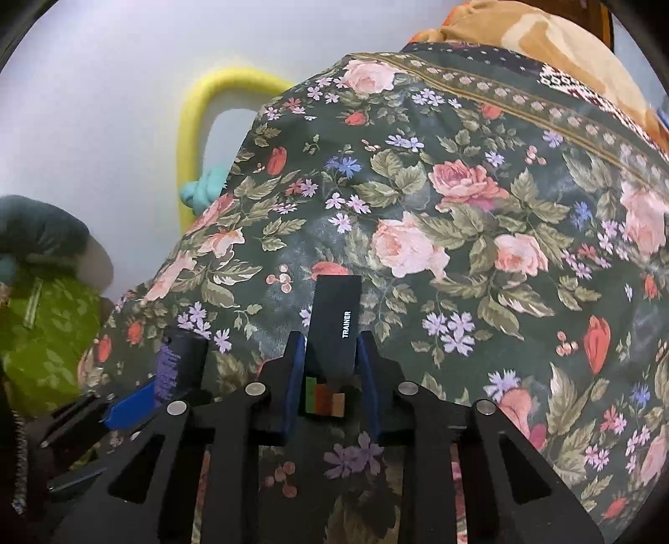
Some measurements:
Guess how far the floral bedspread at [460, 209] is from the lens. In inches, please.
5.8 inches.
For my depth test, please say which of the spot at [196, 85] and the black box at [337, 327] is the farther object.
The spot at [196, 85].
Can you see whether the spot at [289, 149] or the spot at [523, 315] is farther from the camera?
The spot at [289, 149].
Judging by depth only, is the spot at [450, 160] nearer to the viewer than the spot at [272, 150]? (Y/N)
Y.
